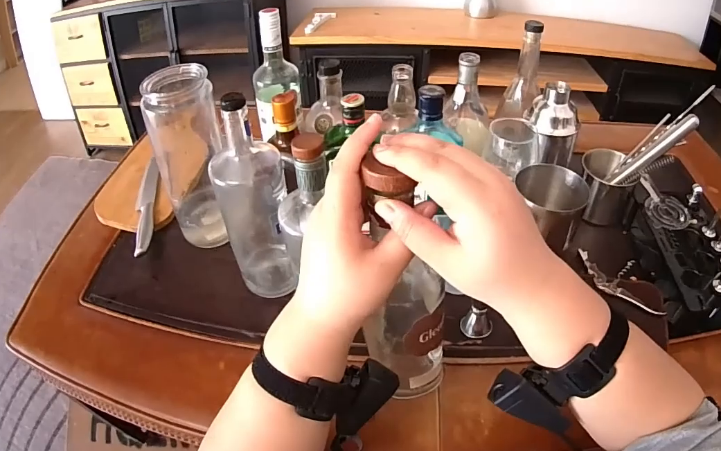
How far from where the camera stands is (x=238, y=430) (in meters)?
0.29

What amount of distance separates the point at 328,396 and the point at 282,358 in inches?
1.68

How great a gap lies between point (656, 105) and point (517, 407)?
1746mm

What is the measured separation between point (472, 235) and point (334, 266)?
0.09m

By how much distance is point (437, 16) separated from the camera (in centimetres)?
160.7

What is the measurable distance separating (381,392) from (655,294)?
1.420 ft

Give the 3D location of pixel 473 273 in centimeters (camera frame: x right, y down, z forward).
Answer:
(6.9, 3.1, 25.8)

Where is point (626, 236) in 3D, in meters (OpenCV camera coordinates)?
(0.435, 0.033, 0.609)

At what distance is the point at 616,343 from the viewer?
26.4 cm

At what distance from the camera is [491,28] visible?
5.296 feet

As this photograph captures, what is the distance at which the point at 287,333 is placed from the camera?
300 mm

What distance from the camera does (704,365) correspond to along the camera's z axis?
1.350ft

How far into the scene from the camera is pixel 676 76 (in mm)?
1414

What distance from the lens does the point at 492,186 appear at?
247 millimetres

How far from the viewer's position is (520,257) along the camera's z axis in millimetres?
252

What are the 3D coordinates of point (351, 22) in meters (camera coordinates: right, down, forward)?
(-0.062, -0.794, 1.562)
